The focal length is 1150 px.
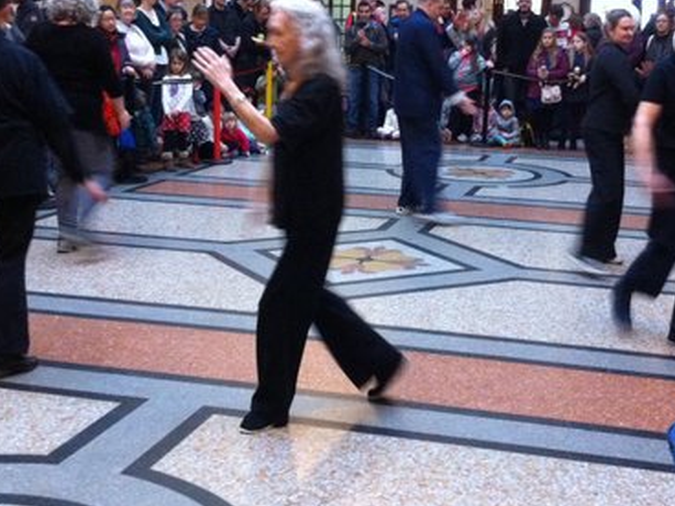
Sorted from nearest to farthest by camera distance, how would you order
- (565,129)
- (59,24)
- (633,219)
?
(59,24) < (633,219) < (565,129)

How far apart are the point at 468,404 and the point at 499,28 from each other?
9.74 metres

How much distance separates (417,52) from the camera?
774 cm

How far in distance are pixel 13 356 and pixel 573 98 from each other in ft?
30.1

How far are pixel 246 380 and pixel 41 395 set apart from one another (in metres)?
0.75

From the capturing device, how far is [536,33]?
43.1 feet

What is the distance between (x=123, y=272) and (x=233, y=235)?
1214 millimetres

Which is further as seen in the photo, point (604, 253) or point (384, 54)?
point (384, 54)

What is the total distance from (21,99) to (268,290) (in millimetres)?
1357

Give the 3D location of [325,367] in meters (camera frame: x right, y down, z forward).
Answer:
(-0.05, 0.45, 4.57)

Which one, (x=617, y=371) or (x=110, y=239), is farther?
(x=110, y=239)

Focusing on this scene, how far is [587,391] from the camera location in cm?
430

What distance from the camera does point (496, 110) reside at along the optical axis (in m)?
13.0

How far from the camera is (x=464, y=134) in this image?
13.2 metres

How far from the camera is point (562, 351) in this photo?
4.83 m

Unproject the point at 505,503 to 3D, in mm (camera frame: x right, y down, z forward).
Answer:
(479, 714, 3259)

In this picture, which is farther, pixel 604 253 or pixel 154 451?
pixel 604 253

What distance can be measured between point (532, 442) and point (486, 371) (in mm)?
800

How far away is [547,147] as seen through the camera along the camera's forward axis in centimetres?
1270

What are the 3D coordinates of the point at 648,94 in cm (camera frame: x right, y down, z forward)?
(132, -67, 484)

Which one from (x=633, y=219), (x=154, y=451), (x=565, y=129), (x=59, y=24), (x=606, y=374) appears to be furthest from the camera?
(x=565, y=129)

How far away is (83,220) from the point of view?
685 centimetres

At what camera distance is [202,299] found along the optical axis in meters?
5.60
